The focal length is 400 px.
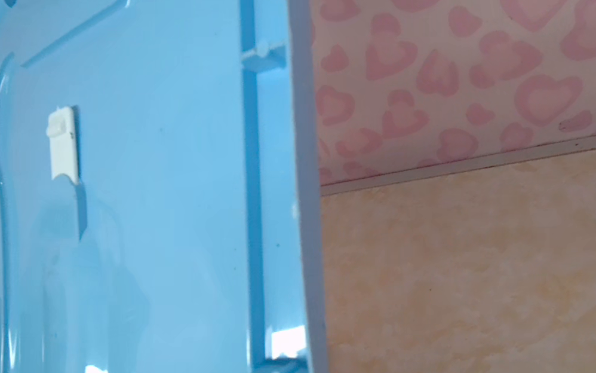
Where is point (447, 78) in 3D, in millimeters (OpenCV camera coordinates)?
(187, -123, 501)

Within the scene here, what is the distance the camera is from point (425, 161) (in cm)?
60.3

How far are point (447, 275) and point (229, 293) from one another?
405 millimetres

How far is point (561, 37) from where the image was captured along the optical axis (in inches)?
17.01

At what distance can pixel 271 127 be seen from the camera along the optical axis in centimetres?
10.3

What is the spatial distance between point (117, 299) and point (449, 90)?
0.472m

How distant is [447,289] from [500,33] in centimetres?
27.4

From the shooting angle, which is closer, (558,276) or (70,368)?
(70,368)

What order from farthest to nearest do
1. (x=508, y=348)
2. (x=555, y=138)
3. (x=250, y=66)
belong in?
1. (x=555, y=138)
2. (x=508, y=348)
3. (x=250, y=66)

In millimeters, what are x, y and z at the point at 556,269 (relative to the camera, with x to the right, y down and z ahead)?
(276, 84, 404)

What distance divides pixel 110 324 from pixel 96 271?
0.065ft

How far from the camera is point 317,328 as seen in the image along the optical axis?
0.268ft

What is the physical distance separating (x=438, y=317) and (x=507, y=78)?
280 mm

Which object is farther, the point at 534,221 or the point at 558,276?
the point at 534,221

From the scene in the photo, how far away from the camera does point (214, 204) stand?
11.6 cm

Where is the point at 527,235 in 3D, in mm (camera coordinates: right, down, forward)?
(264, 54, 442)

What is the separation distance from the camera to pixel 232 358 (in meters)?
0.107

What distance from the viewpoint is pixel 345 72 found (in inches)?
20.87

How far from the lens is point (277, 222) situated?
3.88 inches

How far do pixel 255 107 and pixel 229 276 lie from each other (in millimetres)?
43

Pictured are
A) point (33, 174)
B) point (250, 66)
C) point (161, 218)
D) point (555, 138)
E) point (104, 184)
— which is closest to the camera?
point (250, 66)

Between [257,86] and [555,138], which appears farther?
[555,138]

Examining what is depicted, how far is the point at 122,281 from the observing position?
0.143 meters
